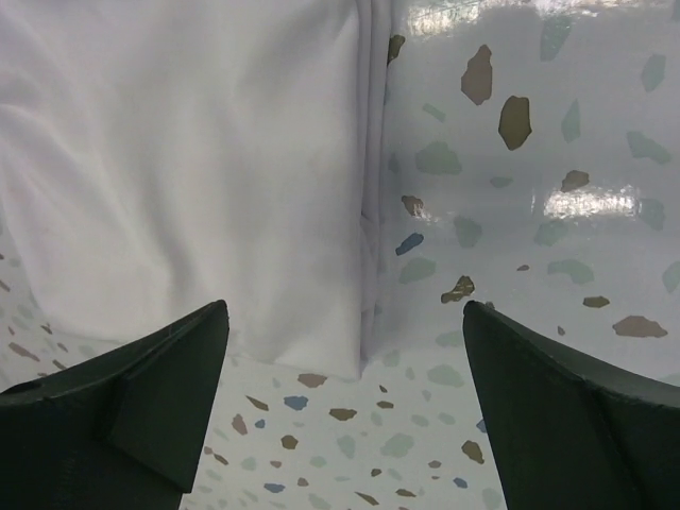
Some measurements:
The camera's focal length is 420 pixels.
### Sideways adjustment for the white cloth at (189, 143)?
8.0 cm to the left, roughly.

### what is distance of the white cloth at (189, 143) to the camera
21.2 cm or so.

